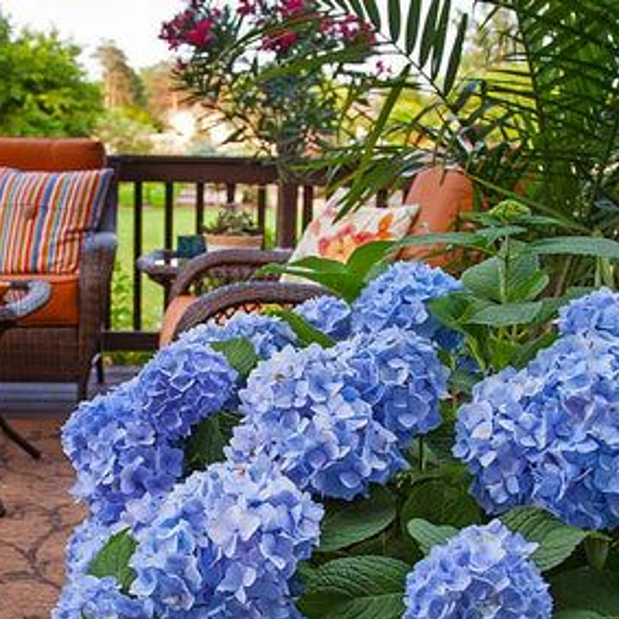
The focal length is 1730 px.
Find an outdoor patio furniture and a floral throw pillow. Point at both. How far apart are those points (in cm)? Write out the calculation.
Outdoor patio furniture: at (250, 261), depth: about 468.5 cm
Floral throw pillow: at (353, 230), depth: about 441.9 cm
Gap in the image plane: about 26.0 cm
Depth gap = 468.5 - 441.9 = 26.6 cm
Straight-line distance = sqrt(gap in the image plane^2 + depth gap^2) = sqrt(26.0^2 + 26.6^2) = 37.2 cm
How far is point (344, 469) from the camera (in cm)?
247.2
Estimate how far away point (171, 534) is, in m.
2.427
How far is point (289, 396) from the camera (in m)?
2.479
